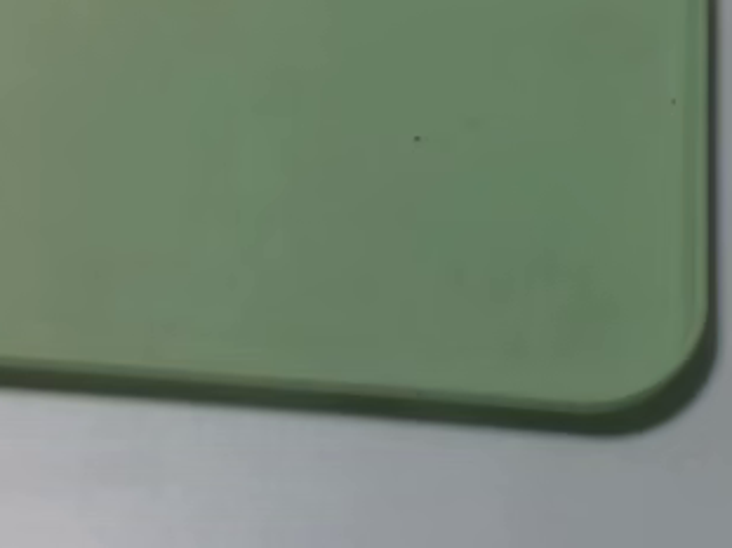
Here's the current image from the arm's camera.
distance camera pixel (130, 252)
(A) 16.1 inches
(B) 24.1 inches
(A) 16.1 inches
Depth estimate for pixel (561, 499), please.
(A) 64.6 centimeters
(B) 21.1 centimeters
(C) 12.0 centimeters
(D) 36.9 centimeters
(D) 36.9 centimeters
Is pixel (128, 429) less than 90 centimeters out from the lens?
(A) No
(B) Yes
(B) Yes
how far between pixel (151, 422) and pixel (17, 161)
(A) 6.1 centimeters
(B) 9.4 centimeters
(B) 9.4 centimeters
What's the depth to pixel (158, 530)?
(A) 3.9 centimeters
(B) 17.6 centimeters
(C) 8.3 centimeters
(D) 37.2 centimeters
(D) 37.2 centimeters
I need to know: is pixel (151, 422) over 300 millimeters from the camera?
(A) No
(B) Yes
(B) Yes
